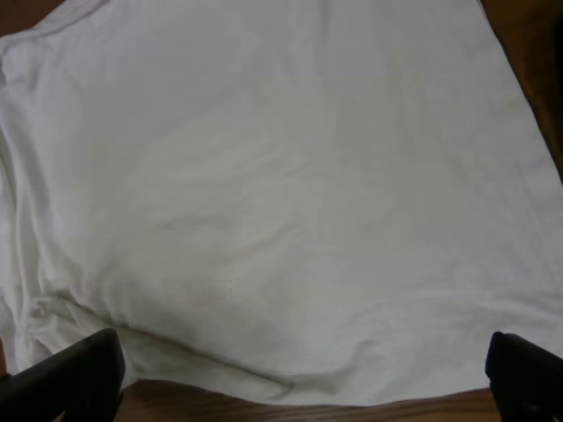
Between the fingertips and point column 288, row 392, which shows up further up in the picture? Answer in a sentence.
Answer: The fingertips are further up in the picture.
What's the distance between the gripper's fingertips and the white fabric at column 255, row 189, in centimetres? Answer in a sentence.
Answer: It measures 25.7 centimetres.
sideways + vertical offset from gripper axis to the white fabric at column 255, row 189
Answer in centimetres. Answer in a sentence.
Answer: It's 5.3 centimetres to the left and 5.4 centimetres down in the gripper's frame.
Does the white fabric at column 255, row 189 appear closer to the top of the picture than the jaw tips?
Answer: Yes.
